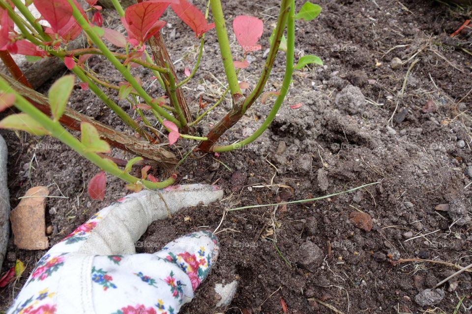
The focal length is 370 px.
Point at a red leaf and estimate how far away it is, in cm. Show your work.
Position in the image: (248, 32)
Edges: (244, 15), (253, 50)
Span in pixels = sqrt((253 - 244)^2 + (50 - 15)^2) = 36 px
Actual span ≈ 3.9 cm
Depth = focal length * actual span / span in pixels = 370 * 3.9 / 36 = 40.1 cm
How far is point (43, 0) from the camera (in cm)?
30.7
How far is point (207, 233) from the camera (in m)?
0.501
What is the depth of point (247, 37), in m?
0.396
